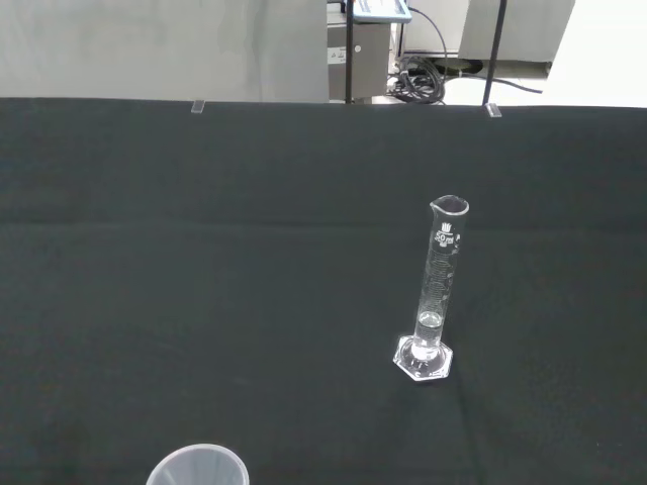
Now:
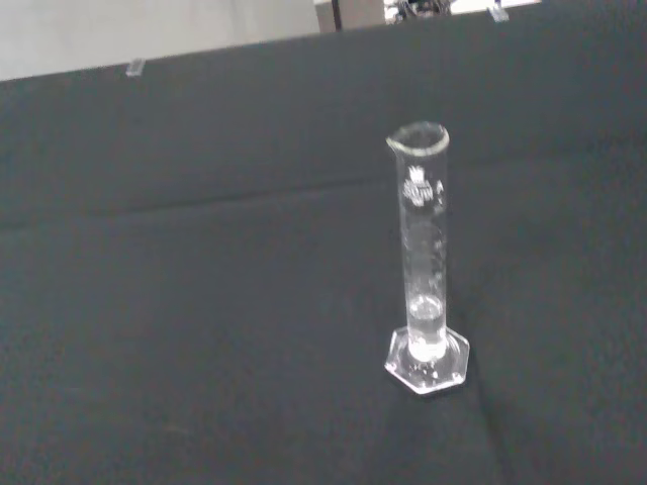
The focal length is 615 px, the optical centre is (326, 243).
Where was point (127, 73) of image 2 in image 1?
[191, 110]
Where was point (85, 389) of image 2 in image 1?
[169, 347]
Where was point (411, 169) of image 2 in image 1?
[443, 223]
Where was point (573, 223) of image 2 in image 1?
[533, 280]
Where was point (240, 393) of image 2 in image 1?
[286, 364]
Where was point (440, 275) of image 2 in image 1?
[445, 297]
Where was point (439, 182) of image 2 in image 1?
[458, 234]
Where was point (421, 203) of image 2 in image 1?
[444, 245]
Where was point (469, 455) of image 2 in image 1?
[447, 423]
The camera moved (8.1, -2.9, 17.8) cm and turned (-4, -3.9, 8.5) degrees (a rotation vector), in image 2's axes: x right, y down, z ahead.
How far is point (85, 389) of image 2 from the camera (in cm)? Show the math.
Match in image 1: (169, 347)
Lens distortion: small
With the camera's turn undone = (169, 347) rotated by (4, 3.9, -8.5) degrees = (228, 321)
Shift in x = 228 - 85 = 143 px
Pixels from centre = 228 - 326 = -98 px
Depth = (focal length * move right - pixels from centre * move ahead) / shift = (615 * 8.1 - (-98) * 17.8) / 143 = (4981.5 - (-1744.4)) / 143 = 6725.9 / 143 = 47.0 cm
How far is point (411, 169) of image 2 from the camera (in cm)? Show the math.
Match in image 1: (443, 223)
Lens distortion: small
With the camera's turn undone = (443, 223) rotated by (4, 3.9, -8.5) degrees = (480, 159)
Shift in x = 480 - 411 = 69 px
Pixels from centre = 480 - 326 = 154 px
Depth = (focal length * move right - pixels from centre * move ahead) / shift = (615 * 8.1 - 154 * 17.8) / 69 = (4981.5 - 2741.2) / 69 = 2240.3 / 69 = 32.5 cm
